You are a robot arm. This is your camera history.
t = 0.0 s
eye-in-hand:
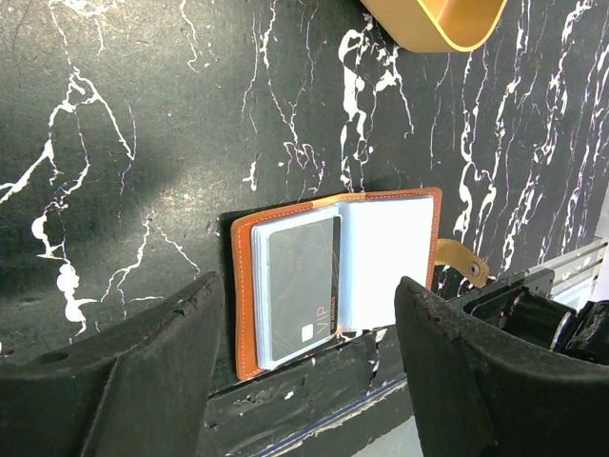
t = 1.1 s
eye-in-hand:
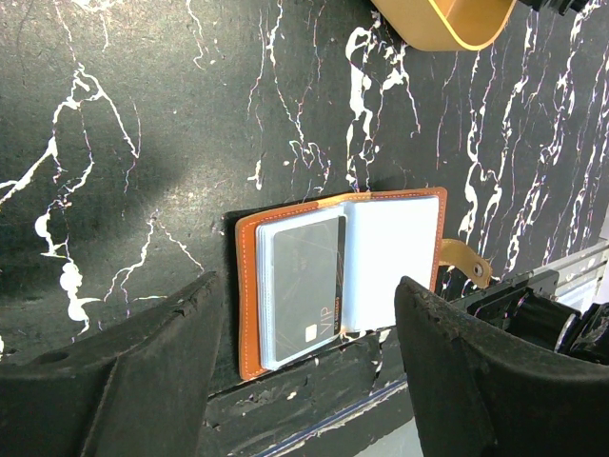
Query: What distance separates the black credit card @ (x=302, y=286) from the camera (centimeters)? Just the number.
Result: 24.7
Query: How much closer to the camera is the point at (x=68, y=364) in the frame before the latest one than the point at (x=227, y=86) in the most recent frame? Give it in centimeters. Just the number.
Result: 13.1
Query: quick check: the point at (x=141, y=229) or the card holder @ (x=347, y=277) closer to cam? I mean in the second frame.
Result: point at (x=141, y=229)
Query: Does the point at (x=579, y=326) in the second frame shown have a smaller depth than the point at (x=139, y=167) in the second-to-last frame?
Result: no
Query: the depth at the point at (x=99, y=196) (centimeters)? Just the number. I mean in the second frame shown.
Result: 18.0
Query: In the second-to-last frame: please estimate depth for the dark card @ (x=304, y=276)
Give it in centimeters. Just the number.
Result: 25.1
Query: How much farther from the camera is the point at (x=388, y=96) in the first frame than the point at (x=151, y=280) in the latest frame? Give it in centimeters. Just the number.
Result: 6.8
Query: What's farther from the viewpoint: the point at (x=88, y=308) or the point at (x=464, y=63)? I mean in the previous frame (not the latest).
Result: point at (x=464, y=63)
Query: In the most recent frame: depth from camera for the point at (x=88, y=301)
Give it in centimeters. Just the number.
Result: 18.9
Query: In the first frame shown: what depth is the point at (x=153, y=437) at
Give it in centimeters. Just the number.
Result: 8.5
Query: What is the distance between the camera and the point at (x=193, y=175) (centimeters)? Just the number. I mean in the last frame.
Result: 20.2
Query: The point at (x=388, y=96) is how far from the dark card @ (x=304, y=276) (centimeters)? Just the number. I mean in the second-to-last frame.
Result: 13.1
